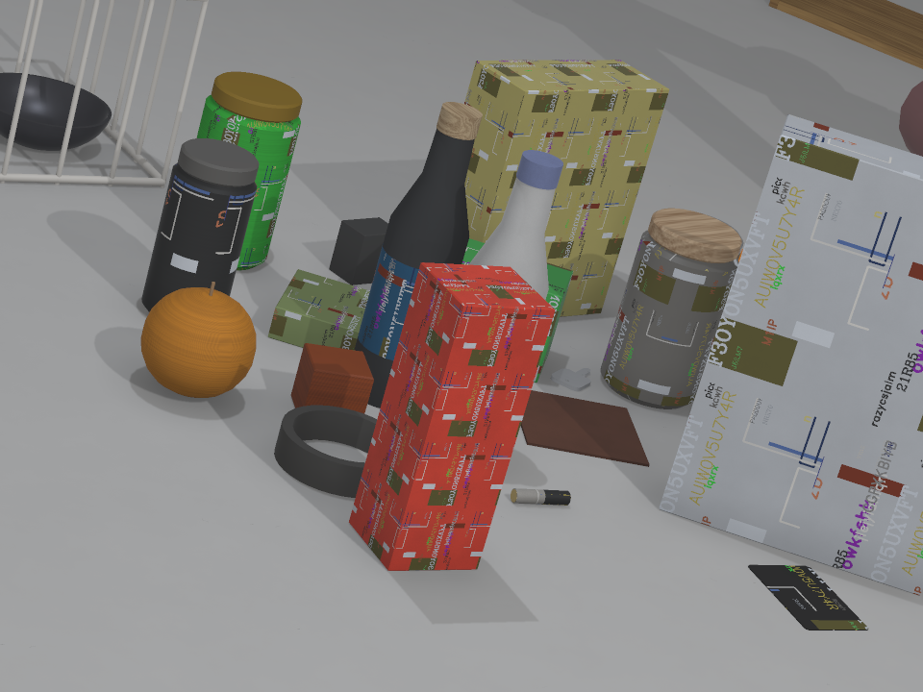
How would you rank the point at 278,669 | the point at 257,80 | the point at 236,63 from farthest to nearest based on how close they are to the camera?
the point at 236,63
the point at 257,80
the point at 278,669

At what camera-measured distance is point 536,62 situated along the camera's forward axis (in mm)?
2262

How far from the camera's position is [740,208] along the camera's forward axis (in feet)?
8.931

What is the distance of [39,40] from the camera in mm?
2631

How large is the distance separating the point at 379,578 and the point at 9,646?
0.289 meters

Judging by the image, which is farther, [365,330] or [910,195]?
[365,330]

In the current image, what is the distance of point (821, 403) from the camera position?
1995mm

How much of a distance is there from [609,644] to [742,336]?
0.891ft

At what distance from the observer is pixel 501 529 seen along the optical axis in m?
1.953

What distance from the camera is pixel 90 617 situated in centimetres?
169.8

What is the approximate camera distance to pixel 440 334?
5.906ft

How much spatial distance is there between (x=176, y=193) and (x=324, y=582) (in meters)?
0.397

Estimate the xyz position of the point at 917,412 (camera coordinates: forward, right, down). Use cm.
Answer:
(198.3, 32.2, 4.7)

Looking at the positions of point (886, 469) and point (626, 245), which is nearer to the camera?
point (886, 469)

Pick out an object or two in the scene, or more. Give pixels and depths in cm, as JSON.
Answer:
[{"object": "bottle", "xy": [419, 238], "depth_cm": 202.9}, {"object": "box", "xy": [450, 416], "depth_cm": 181.4}]

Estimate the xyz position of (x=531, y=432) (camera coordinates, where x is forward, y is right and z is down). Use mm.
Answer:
(2108, 52, 65)

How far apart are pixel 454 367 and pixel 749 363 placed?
0.289m

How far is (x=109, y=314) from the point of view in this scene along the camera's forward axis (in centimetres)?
210.8
